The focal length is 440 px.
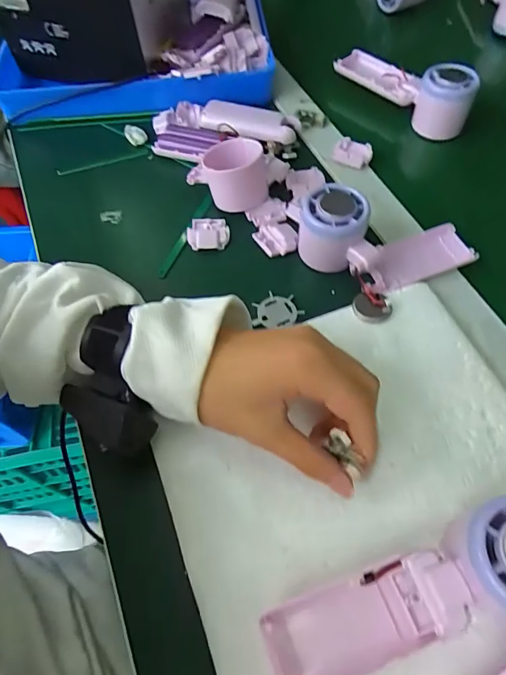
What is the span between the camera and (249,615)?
250 millimetres

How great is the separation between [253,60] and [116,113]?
0.537ft

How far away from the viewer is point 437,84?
1.457ft

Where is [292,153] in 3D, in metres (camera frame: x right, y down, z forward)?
(0.042, -0.193, 0.458)

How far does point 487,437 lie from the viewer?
29.4 cm

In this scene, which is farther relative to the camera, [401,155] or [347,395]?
[401,155]

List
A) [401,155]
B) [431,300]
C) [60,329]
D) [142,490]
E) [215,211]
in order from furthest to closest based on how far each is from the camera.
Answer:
[401,155], [215,211], [431,300], [142,490], [60,329]

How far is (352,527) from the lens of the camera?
0.264 meters

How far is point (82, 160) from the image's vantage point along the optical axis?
0.509 metres

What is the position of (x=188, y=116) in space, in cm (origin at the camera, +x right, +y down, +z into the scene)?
(-7.3, -24.8, 49.0)

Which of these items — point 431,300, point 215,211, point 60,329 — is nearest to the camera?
point 60,329

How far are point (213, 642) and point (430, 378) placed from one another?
221 mm

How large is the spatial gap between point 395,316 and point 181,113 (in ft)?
1.100

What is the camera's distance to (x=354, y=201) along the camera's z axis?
351 millimetres

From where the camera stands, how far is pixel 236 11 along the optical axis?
494 mm

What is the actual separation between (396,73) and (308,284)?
0.313 metres

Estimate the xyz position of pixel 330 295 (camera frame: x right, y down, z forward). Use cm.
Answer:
(6.7, -3.6, 37.6)

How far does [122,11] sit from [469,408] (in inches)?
19.89

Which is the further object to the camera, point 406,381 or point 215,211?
point 215,211

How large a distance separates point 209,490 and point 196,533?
0.026 meters

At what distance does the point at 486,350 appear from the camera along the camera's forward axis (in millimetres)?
342

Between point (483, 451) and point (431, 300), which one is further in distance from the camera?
point (431, 300)

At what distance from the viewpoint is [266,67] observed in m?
0.483
